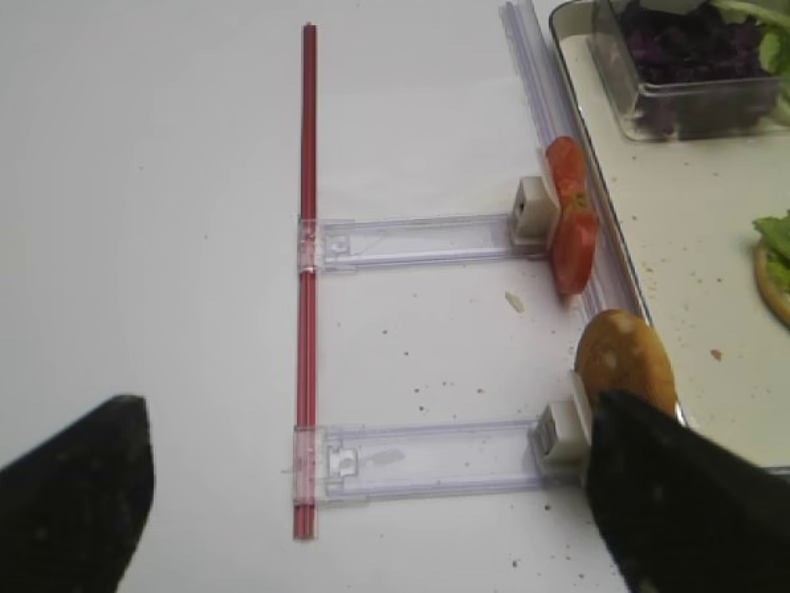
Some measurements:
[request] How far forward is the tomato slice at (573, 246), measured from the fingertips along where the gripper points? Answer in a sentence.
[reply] The approach depth from the fingertips to the tomato slice at (573, 246) is about 22.9 centimeters.
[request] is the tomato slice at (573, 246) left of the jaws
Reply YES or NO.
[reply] NO.
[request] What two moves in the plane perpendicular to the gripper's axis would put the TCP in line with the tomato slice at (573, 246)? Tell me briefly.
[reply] The gripper should go 11.2 centimeters right and 3.7 centimeters down.
